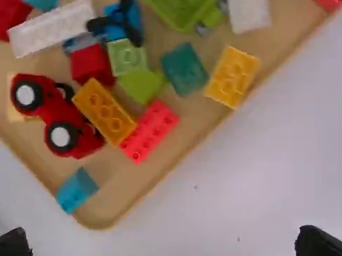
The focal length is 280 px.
If the end effector travels 100 mm straight along where it's pointed, does it stop short of the tray at <36, 143>? Answer yes or no.
yes
Is the target, the tray at <36, 143>, left or right of where the fingers are?
left
